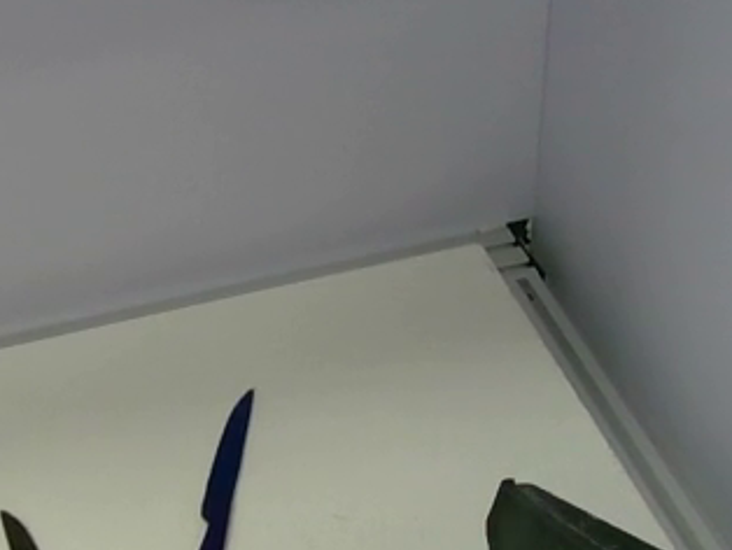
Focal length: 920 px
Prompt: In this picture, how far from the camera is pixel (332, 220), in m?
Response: Roughly 0.762 m

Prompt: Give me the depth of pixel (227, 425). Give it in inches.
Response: Roughly 24.6 in

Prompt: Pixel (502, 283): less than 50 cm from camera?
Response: No

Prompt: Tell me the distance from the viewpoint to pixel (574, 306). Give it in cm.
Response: Roughly 74.8 cm

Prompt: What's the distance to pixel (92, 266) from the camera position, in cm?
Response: Roughly 72.3 cm

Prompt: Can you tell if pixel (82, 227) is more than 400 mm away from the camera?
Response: Yes

